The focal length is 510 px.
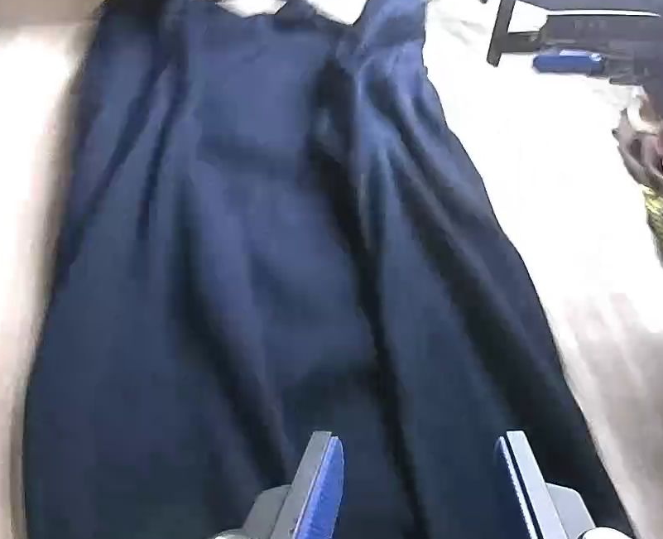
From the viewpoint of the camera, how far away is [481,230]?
0.312m

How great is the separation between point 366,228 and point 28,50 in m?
0.362

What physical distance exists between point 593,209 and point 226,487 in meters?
0.368

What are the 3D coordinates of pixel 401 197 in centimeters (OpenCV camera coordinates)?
(4.4, -4.6, 32.1)

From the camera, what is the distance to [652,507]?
0.237m

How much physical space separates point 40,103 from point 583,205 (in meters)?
0.463

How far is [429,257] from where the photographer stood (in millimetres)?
299

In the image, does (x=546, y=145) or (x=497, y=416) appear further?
(x=546, y=145)

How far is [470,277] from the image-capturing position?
285mm

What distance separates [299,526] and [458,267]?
0.225 meters

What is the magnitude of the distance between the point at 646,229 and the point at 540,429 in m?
0.268

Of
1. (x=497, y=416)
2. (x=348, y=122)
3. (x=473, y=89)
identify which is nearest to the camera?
(x=497, y=416)

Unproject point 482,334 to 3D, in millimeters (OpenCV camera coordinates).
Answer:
(84, 36, 273)

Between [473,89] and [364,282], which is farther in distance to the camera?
[473,89]

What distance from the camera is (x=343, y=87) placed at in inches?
14.68

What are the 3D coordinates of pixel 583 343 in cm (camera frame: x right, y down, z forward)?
(16.8, 4.8, 30.8)

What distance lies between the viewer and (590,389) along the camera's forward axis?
0.285 metres

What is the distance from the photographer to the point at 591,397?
0.282 meters

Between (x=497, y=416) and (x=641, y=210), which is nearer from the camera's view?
(x=497, y=416)

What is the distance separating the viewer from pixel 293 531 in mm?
83

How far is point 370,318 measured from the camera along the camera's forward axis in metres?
0.271

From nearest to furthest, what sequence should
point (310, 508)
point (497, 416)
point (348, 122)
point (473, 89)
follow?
point (310, 508)
point (497, 416)
point (348, 122)
point (473, 89)

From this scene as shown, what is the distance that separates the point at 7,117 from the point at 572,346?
454 mm
